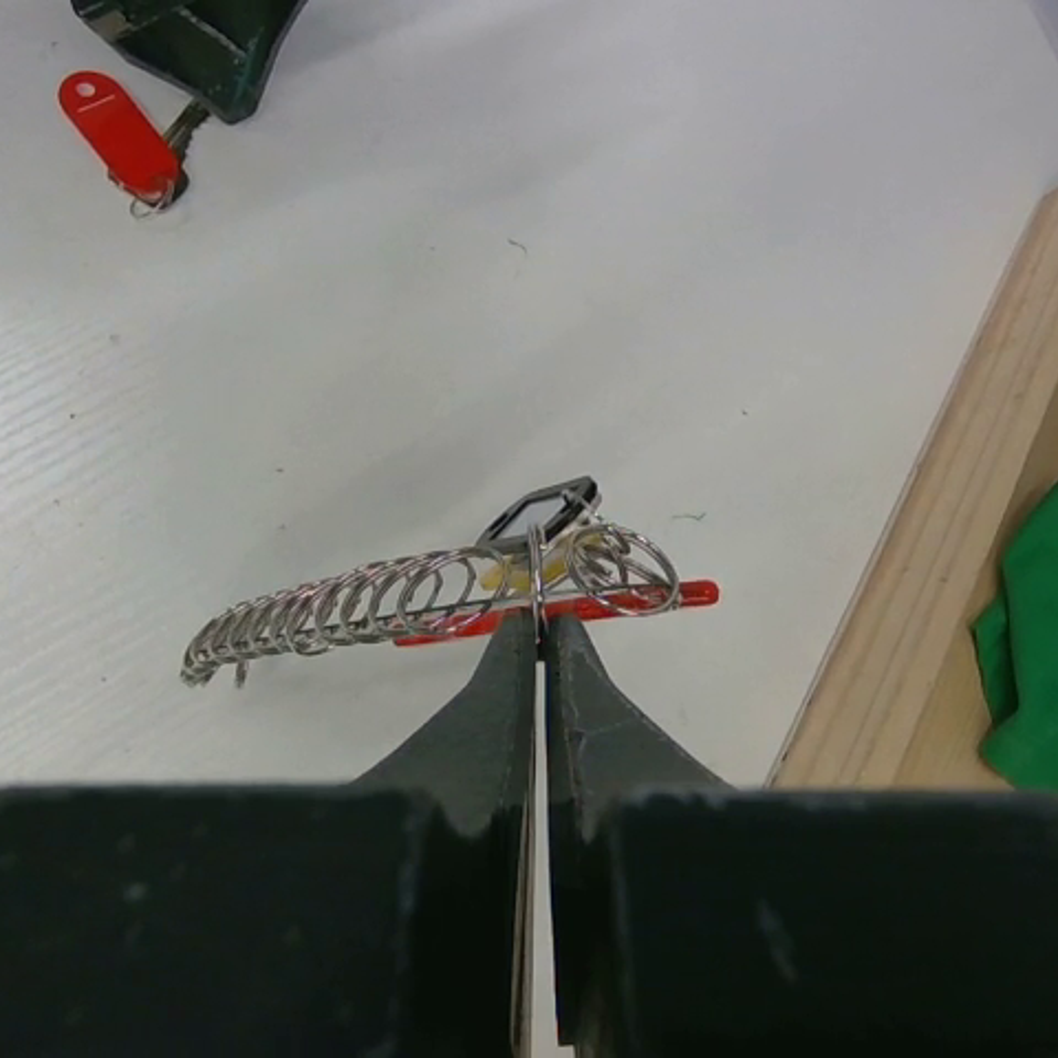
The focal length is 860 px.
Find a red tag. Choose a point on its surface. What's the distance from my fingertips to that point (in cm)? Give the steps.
Where the fingertips would meet: pixel (544, 629), depth ≈ 14.9 cm
Red tag: pixel (142, 164), depth ≈ 29.6 cm
Forward = object depth − fingertip depth = 29.6 − 14.9 = 14.7 cm
Right of the fingertips ≈ -14.1 cm
Down from the fingertips ≈ -14.4 cm
Total distance = √(forward² + right² + down²) = √(14.7² + (-14.1)² + (-14.4)²) = 24.9 cm
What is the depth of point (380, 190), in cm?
33.5
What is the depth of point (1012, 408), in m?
0.394
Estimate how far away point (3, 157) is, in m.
0.284
